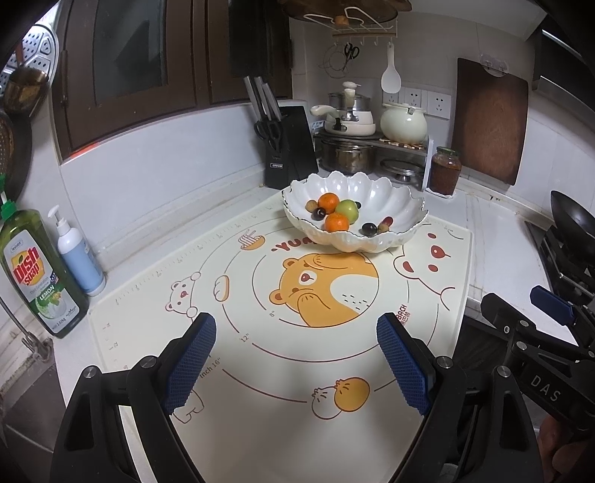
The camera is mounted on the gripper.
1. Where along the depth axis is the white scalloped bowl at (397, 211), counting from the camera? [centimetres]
about 47.6 centimetres
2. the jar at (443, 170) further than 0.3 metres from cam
yes
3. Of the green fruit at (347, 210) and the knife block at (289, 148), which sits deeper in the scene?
the knife block
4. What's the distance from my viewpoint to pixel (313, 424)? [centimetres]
about 17.5 centimetres
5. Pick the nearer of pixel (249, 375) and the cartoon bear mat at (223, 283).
pixel (249, 375)
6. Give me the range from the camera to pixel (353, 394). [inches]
about 7.8 inches
